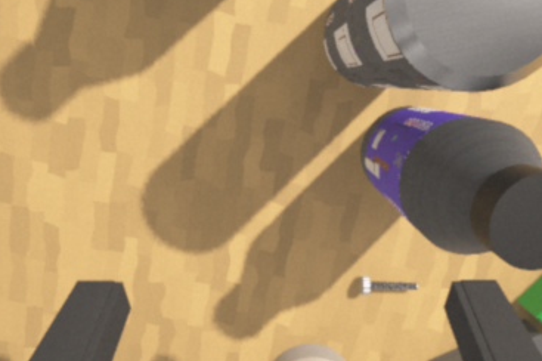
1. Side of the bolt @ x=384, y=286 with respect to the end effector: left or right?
right
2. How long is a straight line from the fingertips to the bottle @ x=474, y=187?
about 2.8 inches
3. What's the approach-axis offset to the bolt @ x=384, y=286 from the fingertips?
about 4.2 inches
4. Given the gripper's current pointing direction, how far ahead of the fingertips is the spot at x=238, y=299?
about 4.2 inches
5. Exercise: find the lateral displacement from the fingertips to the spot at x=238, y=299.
1.3 inches to the left
